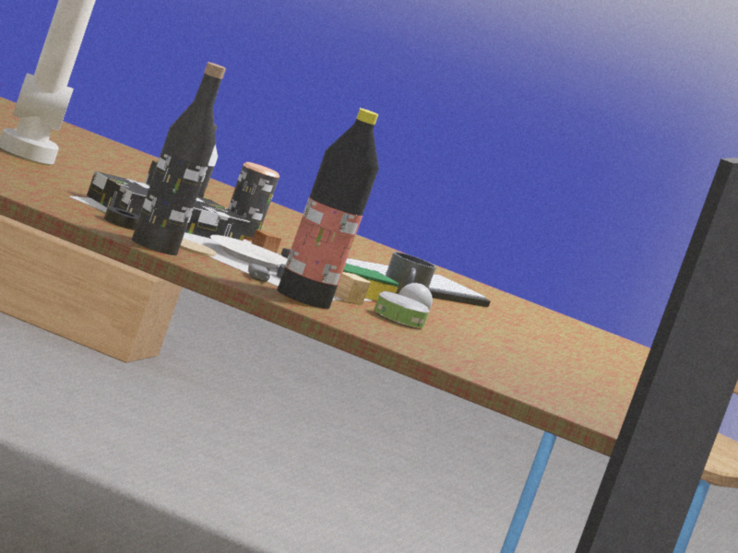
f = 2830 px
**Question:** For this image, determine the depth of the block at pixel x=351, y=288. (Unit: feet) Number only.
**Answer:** 14.9

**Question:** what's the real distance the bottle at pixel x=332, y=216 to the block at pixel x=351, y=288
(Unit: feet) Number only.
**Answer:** 0.7

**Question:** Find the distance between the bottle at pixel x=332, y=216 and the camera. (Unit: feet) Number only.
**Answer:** 14.3

